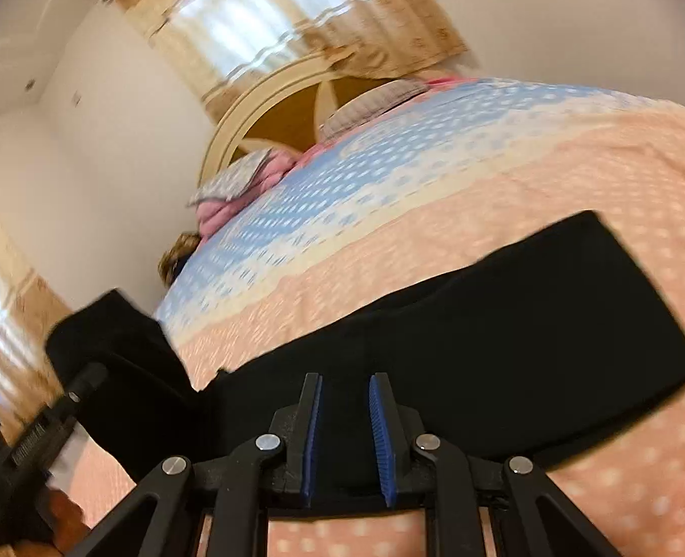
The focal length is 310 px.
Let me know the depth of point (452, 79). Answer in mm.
1310 mm
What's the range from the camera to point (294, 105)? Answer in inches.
62.1 in
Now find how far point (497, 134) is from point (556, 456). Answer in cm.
50.9 cm
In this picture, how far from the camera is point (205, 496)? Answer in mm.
57 mm
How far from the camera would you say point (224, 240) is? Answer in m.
1.143 m
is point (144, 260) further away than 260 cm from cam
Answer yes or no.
no
